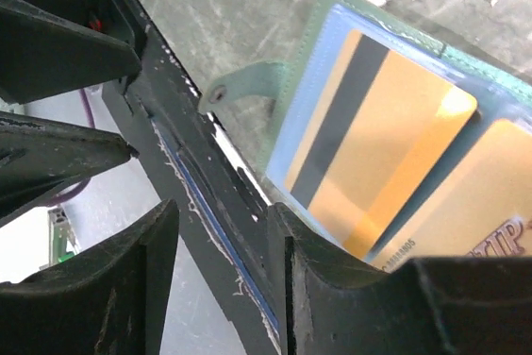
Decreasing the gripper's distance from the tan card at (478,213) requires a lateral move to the right.
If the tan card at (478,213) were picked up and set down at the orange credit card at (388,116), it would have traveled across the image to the left.
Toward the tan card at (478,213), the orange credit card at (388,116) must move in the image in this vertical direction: down.
